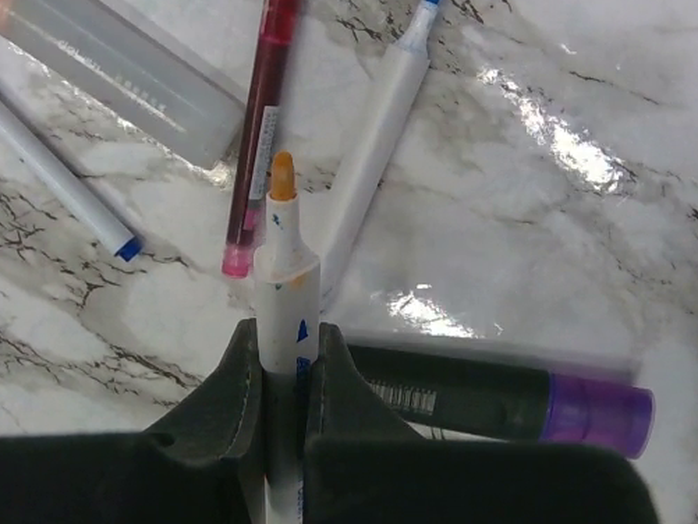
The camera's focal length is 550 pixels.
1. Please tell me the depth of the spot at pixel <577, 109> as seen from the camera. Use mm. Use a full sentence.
Along the camera's viewing axis, the spot at pixel <577, 109> is 159 mm out.
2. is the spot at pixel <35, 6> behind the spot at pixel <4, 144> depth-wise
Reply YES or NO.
NO
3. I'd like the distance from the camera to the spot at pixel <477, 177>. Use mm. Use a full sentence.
The spot at pixel <477, 177> is at a depth of 170 mm.
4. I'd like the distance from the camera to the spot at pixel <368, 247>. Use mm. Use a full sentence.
The distance between the lens and the spot at pixel <368, 247> is 183 mm.
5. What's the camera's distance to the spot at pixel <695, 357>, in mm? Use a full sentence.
The estimated depth of the spot at pixel <695, 357> from the camera is 183 mm.
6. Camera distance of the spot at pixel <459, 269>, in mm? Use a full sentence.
Along the camera's viewing axis, the spot at pixel <459, 269> is 182 mm out.
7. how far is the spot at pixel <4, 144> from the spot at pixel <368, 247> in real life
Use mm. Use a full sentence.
The distance separating the spot at pixel <368, 247> and the spot at pixel <4, 144> is roughly 127 mm.
